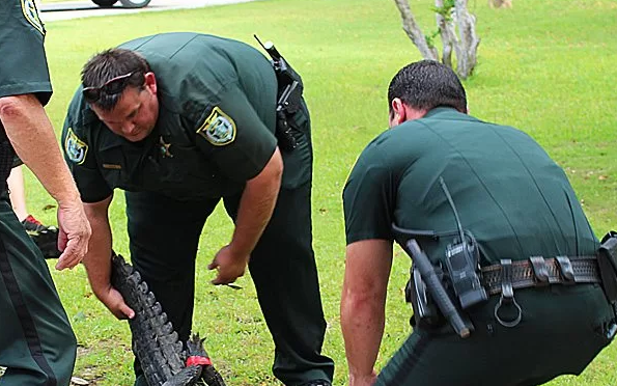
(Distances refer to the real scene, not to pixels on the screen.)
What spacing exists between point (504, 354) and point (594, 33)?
50.5 feet

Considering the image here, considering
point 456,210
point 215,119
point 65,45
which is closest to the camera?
point 456,210

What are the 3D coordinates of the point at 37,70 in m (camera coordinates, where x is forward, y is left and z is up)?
(3.27, 0.71, 0.32)

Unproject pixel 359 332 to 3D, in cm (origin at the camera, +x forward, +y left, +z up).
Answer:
(342, -14, -38)

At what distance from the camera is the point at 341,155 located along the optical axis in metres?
10.0

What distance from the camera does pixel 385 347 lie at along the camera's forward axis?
5566 mm

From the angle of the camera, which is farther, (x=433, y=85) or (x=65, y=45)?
(x=65, y=45)

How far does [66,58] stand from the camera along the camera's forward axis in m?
15.6

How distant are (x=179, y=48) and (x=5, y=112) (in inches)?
47.2

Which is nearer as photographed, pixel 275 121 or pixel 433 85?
pixel 433 85

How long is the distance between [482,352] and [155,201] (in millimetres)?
1987

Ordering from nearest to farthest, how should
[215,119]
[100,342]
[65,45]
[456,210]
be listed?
[456,210] → [215,119] → [100,342] → [65,45]

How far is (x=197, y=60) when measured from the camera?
428cm

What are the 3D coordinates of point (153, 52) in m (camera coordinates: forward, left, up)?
(4.33, 0.53, 0.49)

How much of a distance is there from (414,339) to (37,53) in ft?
4.05

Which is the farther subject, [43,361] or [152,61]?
[152,61]

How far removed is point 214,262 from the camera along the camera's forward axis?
4.71 meters

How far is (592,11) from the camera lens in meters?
20.4

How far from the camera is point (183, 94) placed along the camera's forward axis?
4.17m

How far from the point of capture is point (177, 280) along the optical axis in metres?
4.89

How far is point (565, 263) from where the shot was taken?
3.07m

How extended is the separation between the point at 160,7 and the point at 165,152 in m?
20.5

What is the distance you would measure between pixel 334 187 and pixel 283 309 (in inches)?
161
